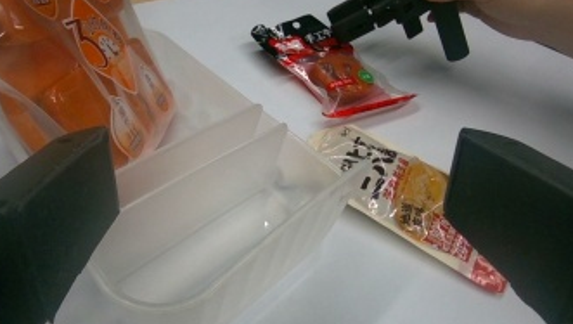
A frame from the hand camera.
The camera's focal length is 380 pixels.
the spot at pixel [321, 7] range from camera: 522 mm
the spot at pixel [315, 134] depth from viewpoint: 321 mm
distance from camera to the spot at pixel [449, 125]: 376 mm
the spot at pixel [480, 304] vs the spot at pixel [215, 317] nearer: the spot at pixel [215, 317]
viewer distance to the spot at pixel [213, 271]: 222 mm
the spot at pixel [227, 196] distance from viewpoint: 237 mm
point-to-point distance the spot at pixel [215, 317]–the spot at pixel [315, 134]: 194 mm
